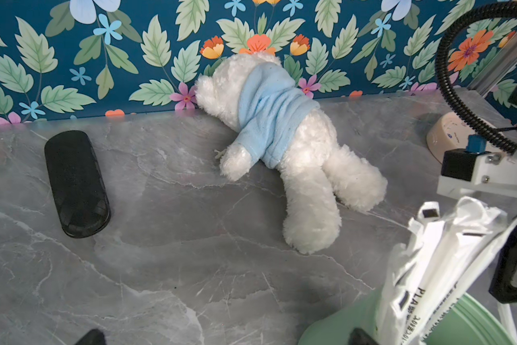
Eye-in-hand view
Which way the white plush bear moves to reach the black oblong case located at <79, 191>, left or right in the image: left.
The blue shirt located at <274, 105> is the target; the vertical direction the black oblong case located at <79, 191> needs to travel in the image is up.
Looking at the image, the white plush bear is positioned relative to the black oblong case located at <79, 191> in this vertical direction: up.
